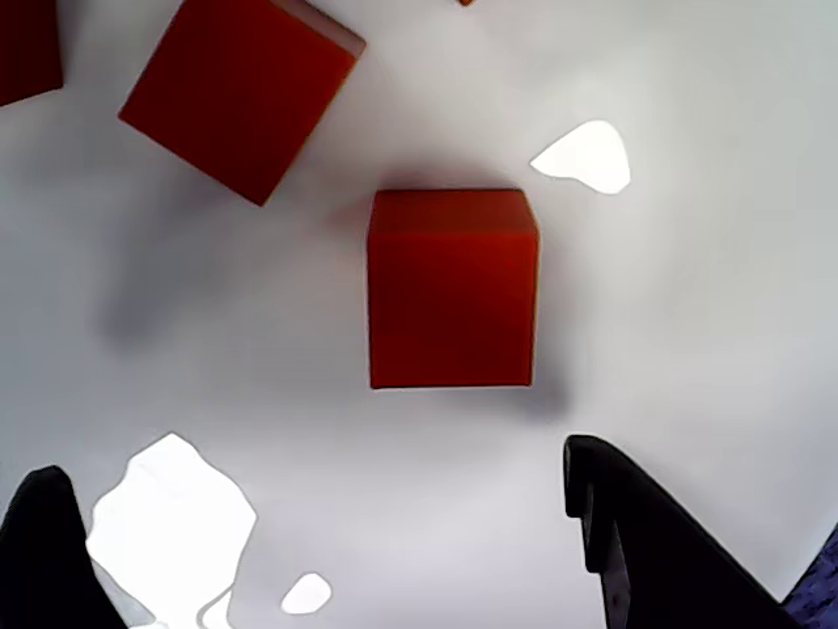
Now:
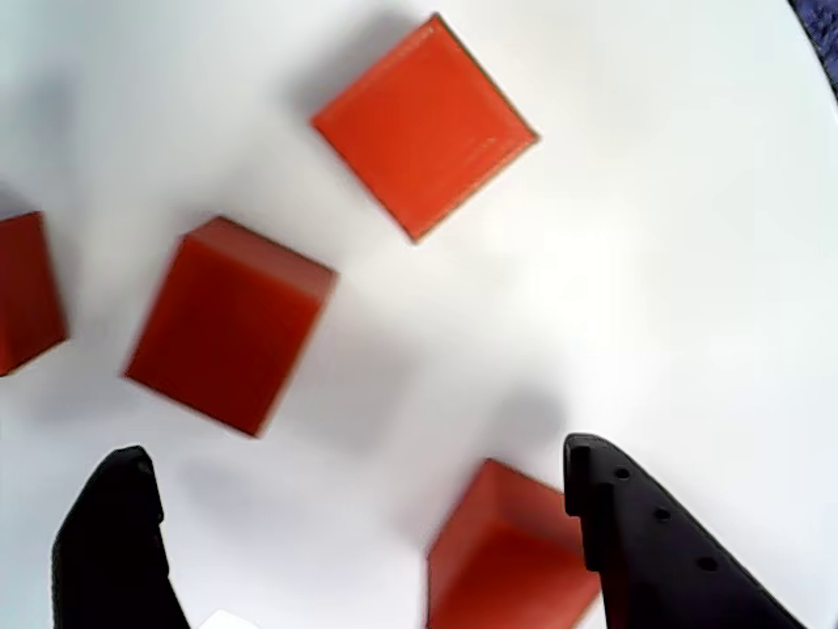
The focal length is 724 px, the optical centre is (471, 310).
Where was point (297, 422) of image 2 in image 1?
[300, 208]
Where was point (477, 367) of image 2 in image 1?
[510, 173]
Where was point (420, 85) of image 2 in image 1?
out of view
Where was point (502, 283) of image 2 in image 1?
[551, 88]
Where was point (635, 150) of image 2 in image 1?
out of view
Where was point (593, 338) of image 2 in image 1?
[639, 166]
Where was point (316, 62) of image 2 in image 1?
out of view
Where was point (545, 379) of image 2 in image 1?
[581, 200]
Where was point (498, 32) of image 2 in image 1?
out of view
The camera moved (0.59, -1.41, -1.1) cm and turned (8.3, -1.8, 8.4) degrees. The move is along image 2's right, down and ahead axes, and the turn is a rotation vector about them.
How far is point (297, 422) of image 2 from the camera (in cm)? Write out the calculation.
Same point in image 1: (300, 208)
Lens distortion: small
With the camera's turn undone = (300, 208) rotated by (-8.3, 1.8, -8.4) degrees = (320, 337)
Disparity in y = 337 - 422 = -85 px
Pixels from centre = 337 - 310 = 27 px
Depth = (focal length * move down - pixels from centre * move ahead) / disparity = (724 * (-1.41) - 27 * (-1.1)) / (-85) = (-1020.84 - (-29.7)) / (-85) = -991.14 / (-85) = 11.7 cm
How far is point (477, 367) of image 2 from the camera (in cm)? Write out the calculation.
Same point in image 1: (510, 173)
Lens distortion: small
With the camera's turn undone = (510, 173) rotated by (-8.3, 1.8, -8.4) degrees = (519, 273)
Disparity in y = 273 - 367 = -94 px
Pixels from centre = 273 - 310 = -37 px
Depth = (focal length * move down - pixels from centre * move ahead) / disparity = (724 * (-1.41) - (-37) * (-1.1)) / (-94) = (-1020.84 - 40.7) / (-94) = -1061.54 / (-94) = 11.3 cm
